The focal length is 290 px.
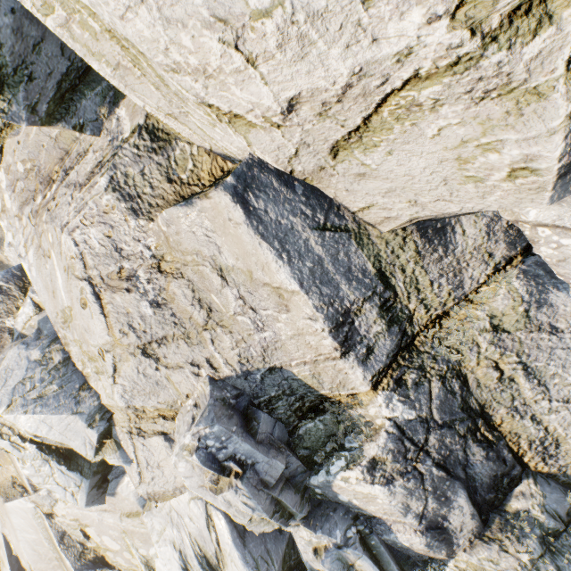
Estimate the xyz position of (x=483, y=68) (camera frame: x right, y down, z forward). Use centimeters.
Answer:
(199, -219, 288)

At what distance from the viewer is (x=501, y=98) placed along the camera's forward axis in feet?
10.2

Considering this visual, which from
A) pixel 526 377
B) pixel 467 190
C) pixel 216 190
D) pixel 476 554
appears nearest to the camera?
pixel 467 190

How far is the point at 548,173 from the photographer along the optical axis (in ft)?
11.3

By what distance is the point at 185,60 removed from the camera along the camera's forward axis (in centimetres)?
379

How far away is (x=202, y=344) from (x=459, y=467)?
22.5ft

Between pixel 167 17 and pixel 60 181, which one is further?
pixel 60 181

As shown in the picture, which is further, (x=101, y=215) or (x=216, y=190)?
(x=101, y=215)

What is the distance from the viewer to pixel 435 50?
284 centimetres

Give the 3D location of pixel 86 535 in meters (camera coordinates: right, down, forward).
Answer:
(-7.93, 9.99, 11.40)

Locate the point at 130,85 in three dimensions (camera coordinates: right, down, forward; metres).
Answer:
(-2.79, -3.60, 5.14)

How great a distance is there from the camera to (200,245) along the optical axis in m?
6.18

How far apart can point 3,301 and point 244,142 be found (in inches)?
454

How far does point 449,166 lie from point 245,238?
3557mm

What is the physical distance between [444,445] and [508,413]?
172cm

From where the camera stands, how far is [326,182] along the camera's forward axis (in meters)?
5.36

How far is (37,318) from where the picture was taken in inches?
392

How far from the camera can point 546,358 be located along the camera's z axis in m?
6.29

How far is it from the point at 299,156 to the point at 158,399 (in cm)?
727

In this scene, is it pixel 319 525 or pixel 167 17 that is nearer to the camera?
pixel 167 17

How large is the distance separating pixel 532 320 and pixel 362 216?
14.1ft

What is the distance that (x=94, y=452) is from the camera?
29.5ft

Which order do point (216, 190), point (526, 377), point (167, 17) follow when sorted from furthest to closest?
point (526, 377)
point (216, 190)
point (167, 17)
